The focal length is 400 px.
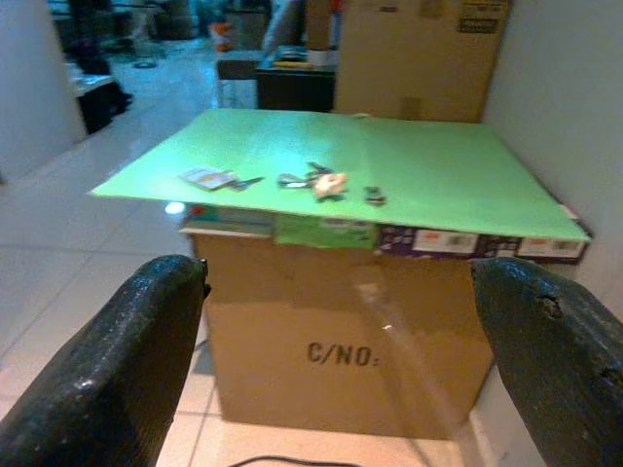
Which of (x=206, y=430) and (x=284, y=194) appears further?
(x=206, y=430)

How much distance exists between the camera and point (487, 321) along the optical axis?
0.095 m

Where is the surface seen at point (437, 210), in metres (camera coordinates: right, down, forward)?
(0.156, -0.026, 0.491)

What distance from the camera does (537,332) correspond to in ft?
0.243

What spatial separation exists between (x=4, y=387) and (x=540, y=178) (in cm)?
116.9

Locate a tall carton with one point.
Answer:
[419, 53]

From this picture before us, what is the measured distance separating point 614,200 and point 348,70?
1.838 feet

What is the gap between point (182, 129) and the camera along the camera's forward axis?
28.96 inches

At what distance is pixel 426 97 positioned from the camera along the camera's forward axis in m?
0.847

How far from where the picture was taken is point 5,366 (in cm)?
92.8

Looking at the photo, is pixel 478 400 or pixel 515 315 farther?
pixel 478 400

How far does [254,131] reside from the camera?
0.740m

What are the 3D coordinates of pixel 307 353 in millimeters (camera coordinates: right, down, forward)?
(-10, 216, 691)

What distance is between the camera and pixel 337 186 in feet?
1.642

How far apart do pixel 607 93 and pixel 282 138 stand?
475 millimetres

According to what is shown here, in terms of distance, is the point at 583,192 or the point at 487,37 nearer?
the point at 583,192

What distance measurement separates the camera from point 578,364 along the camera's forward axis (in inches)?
2.53

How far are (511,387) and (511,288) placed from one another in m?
0.022
